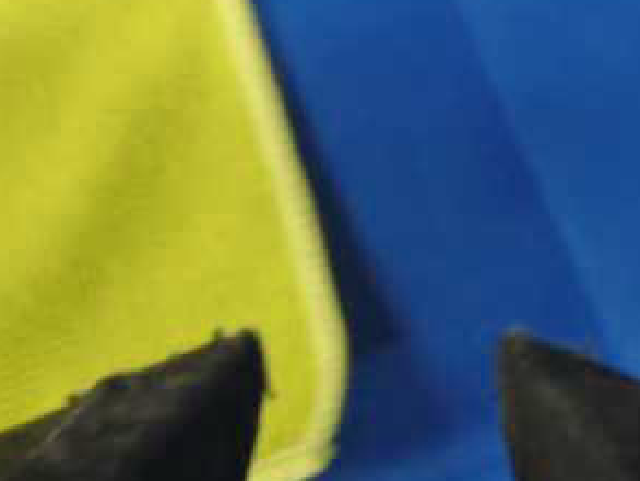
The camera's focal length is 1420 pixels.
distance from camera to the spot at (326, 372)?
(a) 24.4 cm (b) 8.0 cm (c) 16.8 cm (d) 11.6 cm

a

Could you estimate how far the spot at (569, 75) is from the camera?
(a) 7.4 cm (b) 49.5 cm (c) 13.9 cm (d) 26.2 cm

d

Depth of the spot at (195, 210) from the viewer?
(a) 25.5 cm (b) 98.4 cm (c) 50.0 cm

a

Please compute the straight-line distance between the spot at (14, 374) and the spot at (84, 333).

1.4 cm.

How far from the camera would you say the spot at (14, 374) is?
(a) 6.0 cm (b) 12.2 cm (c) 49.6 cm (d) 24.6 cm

d

